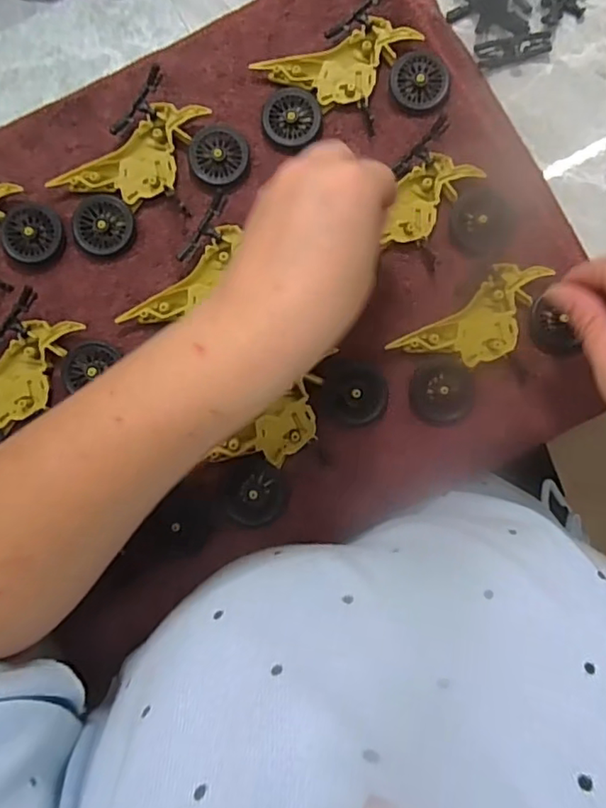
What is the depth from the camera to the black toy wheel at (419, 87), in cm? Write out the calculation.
Opposite edges: (419, 49), (419, 116)
Real span across the view ≈ 4.3 cm
Span in the image = 116 - 49 = 67 px
Focal length ≈ 570 px
Depth = focal length × real span / span in the image = 570 × 4.3 / 67 = 36.6 cm
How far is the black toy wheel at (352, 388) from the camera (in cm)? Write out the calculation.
Opposite edges: (319, 394), (388, 394)
Real span across the view ≈ 4.1 cm
Span in the image = 388 - 319 = 69 px
Depth = focal length × real span / span in the image = 570 × 4.1 / 69 = 33.9 cm
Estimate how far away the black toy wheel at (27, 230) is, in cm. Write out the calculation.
Opposite edges: (0, 234), (64, 234)
Real span across the view ≈ 4.1 cm
Span in the image = 64 - 0 = 64 px
Depth = focal length × real span / span in the image = 570 × 4.1 / 64 = 36.5 cm
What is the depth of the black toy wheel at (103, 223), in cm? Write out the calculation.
Opposite edges: (103, 194), (103, 259)
Real span across the view ≈ 4.1 cm
Span in the image = 259 - 194 = 65 px
Depth = focal length × real span / span in the image = 570 × 4.1 / 65 = 36.0 cm
